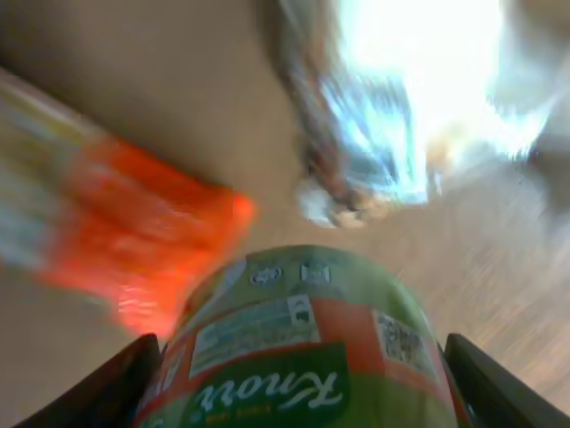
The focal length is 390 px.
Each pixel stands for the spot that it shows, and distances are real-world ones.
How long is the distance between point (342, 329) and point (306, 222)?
12.8cm

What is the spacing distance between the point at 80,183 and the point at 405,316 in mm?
148

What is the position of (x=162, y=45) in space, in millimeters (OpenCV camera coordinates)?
(-53, -72, 167)

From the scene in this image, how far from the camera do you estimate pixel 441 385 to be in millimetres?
62

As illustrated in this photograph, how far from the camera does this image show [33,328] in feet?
0.765

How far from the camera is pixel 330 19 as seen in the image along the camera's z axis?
0.398 feet

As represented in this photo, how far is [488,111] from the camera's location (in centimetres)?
12.3

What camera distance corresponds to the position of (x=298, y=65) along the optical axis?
0.163 m

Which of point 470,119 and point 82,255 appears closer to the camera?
point 470,119

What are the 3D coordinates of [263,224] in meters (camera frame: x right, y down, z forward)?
(-0.011, 0.005, 0.192)

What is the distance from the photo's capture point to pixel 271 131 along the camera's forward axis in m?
0.175

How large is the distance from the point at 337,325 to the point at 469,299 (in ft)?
0.521

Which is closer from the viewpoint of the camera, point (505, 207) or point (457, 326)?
point (505, 207)

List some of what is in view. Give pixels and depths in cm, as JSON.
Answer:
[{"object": "green tub", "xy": [303, 345], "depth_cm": 6.0}]

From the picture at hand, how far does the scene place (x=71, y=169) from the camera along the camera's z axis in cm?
16.5

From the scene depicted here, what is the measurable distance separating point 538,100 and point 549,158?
0.204 ft

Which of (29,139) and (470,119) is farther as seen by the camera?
(29,139)

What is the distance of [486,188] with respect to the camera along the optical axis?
6.80 inches
